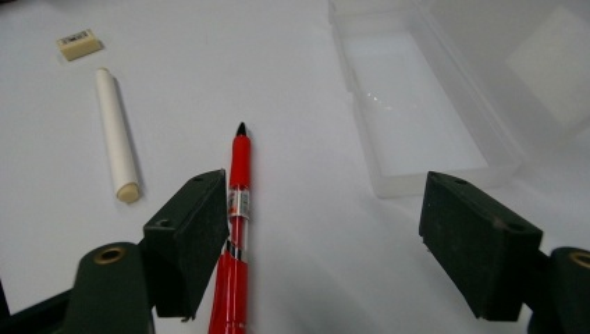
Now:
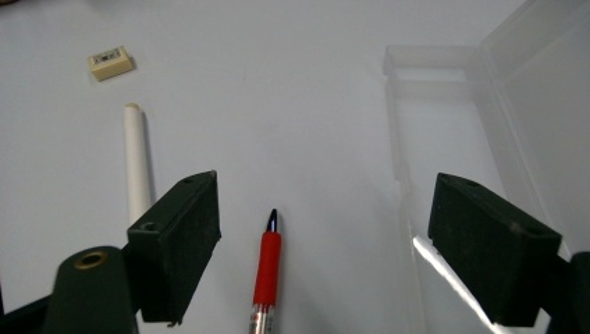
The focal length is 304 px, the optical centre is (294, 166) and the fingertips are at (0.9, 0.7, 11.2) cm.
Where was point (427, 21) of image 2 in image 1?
out of view
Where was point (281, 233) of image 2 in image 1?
[250, 138]
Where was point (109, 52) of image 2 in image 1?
[76, 34]
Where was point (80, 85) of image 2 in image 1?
[50, 66]
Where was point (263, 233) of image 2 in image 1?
[234, 139]
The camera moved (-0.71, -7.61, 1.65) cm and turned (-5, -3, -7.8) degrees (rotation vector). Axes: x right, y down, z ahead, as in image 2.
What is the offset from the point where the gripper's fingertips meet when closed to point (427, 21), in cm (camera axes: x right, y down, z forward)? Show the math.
Match in image 1: out of view, so can't triangulate
Depth by eye ≈ 29.3 cm
Right of the camera ≈ 13.0 cm
Down from the camera ≈ -14.2 cm
Offset = (right, down, depth) − fingertips = (13.0, -14.2, 29.3) − (0.9, 0.7, 11.2) = (12.1, -14.9, 18.1) cm
Is that point where the fingertips would close? no
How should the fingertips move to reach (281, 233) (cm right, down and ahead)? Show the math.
Match in image 1: (250, 138)
Lens distortion: small
Without the rotation = (250, 138) rotated by (5, 3, 7.8) degrees = (272, 107)
Shift in y = 107 − 233 = -126 px
Pixels from centre = 107 − 166 = -59 px
Depth = (focal length × move down − pixels from centre × move ahead) ÷ shift = (304 × (-7.61) − (-59) × 1.65) ÷ (-126) = (-2313.44 − (-97.35)) ÷ (-126) = -2216.09 ÷ (-126) = 17.6 cm
Right of the camera = (x − centre x) × depth ÷ focal length = (281 − 294) × 17.6 ÷ 304 = -0.8 cm
Down from the camera = (y − centre y) × depth ÷ focal length = (233 − 166) × 17.6 ÷ 304 = 3.9 cm
Offset = (right, down, depth) − fingertips = (-0.8, 3.9, 17.6) − (0.9, 0.7, 11.2) = (-1.7, 3.2, 6.4) cm
Is that point where the fingertips would close? no
